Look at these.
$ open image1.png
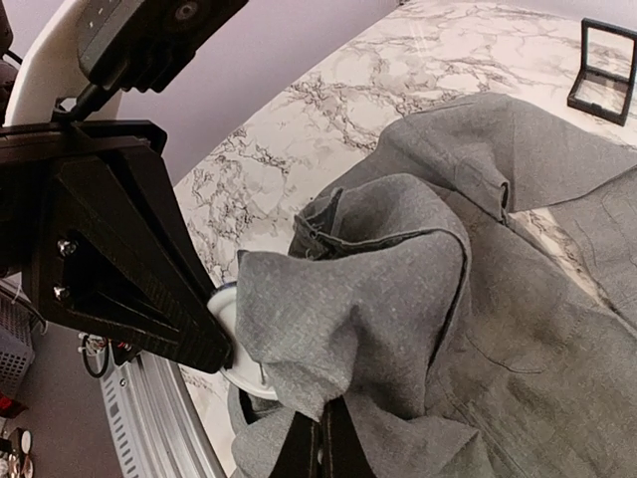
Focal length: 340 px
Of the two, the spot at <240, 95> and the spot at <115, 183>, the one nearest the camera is the spot at <115, 183>.
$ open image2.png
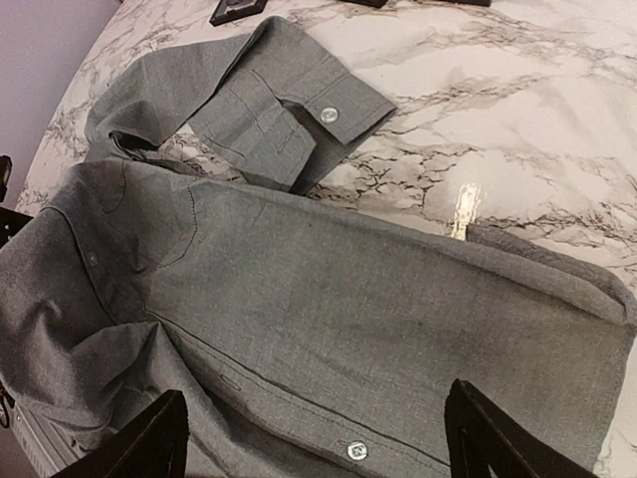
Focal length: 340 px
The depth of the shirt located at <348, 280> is 7.8 in.
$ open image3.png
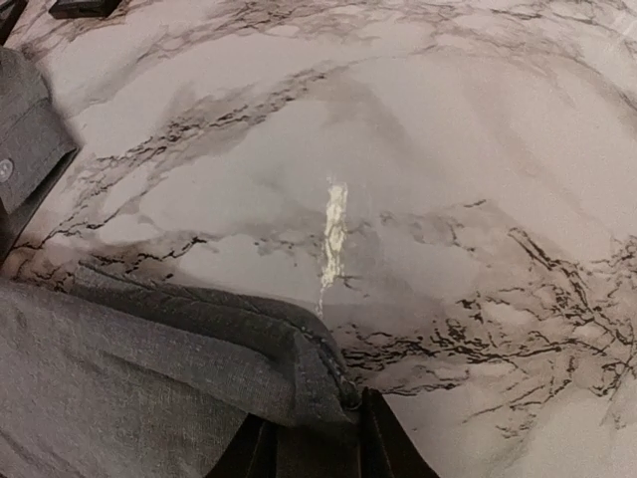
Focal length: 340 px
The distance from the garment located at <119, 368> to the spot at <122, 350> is 0.5 in.
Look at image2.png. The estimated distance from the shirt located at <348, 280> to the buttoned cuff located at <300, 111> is 5.0 in.
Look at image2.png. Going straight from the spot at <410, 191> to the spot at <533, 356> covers 4.7 in.
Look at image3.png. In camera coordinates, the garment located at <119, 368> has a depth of 3.7 in.
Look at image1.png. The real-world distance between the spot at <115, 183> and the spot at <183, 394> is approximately 11.0 in.
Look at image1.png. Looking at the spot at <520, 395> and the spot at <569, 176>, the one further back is the spot at <569, 176>.
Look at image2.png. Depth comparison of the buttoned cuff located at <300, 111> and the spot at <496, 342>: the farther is the buttoned cuff located at <300, 111>.
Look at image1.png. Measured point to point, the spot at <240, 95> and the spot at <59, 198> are 21.9 in apart.
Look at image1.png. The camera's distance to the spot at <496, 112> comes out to 10.4 in.
